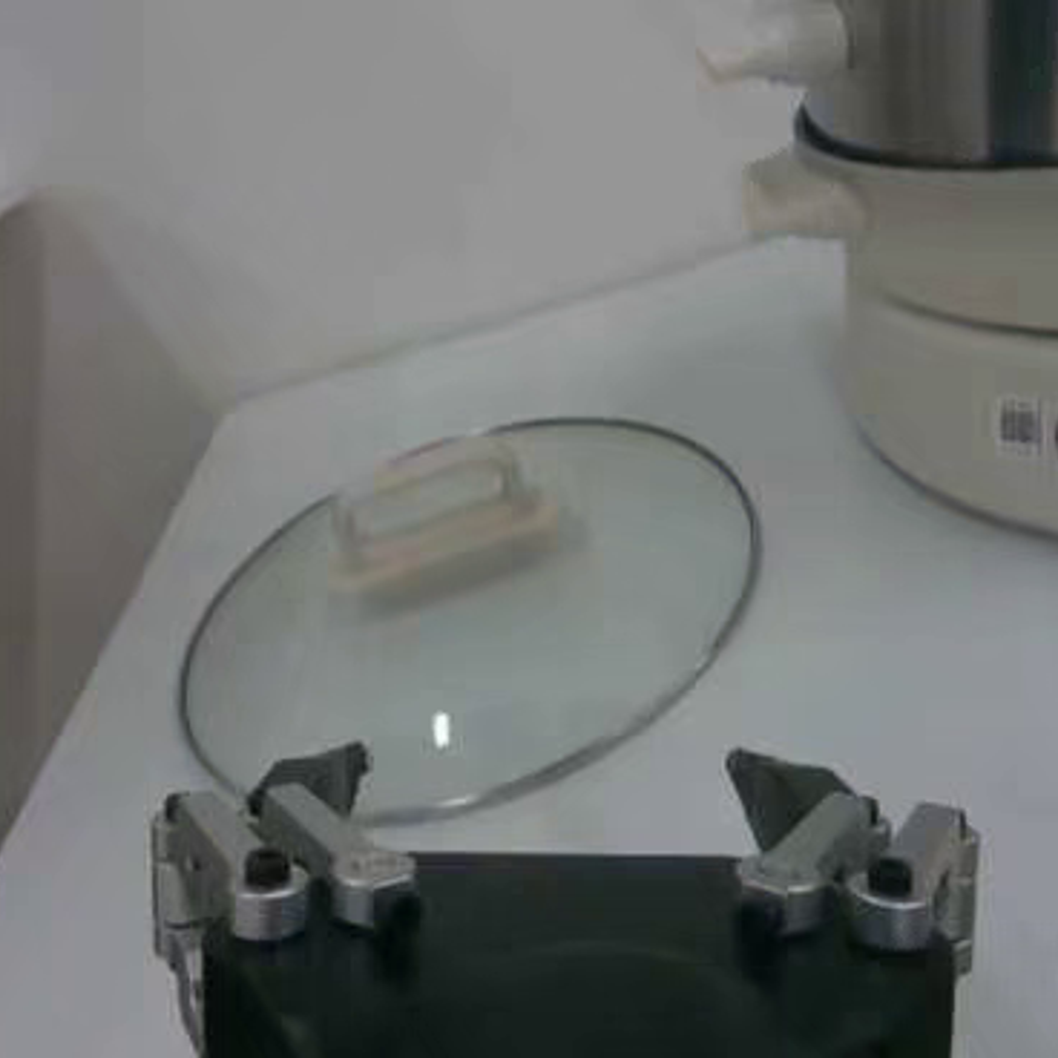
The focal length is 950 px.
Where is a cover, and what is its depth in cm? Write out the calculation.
Position in the image: (470, 610)
Opposite edges: (195, 757), (740, 484)
Size in the image = √((740 - 195)² + (757 - 484)²) = 610 px
Physical size ≈ 27.3 cm
Depth = focal length × physical size / size in the image = 950 × 27.3 / 610 = 42.5 cm
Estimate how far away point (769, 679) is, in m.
0.349
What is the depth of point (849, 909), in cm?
14.7
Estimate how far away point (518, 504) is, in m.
0.427
